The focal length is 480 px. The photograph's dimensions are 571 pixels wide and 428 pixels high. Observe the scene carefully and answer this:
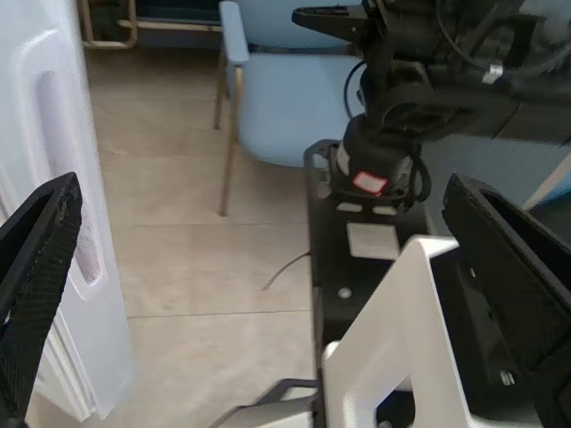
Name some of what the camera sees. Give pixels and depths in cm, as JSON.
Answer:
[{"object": "blue chair", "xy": [299, 46], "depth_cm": 166.3}]

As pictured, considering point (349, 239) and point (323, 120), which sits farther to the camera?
point (323, 120)

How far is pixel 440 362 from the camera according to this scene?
265 millimetres

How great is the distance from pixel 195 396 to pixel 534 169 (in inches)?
39.93

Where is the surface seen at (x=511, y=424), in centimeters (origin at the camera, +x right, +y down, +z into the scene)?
(10.2, 9.6, 23.4)

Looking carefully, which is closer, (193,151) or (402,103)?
(402,103)

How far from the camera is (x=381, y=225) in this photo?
2.076 feet

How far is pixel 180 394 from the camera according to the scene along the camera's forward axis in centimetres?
124.6

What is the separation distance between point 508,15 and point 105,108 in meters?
1.677

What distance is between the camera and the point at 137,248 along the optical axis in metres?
1.479

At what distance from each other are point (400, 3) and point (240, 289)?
1.139 metres

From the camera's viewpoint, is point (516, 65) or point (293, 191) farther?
point (293, 191)

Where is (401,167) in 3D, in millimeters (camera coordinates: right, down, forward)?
(138, -58, 609)

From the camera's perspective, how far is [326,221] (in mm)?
616

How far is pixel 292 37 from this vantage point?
5.296ft

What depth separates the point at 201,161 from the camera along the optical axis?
1.786 metres

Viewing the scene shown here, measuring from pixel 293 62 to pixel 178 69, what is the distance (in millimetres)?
693

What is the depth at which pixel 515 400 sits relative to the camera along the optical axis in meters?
0.235
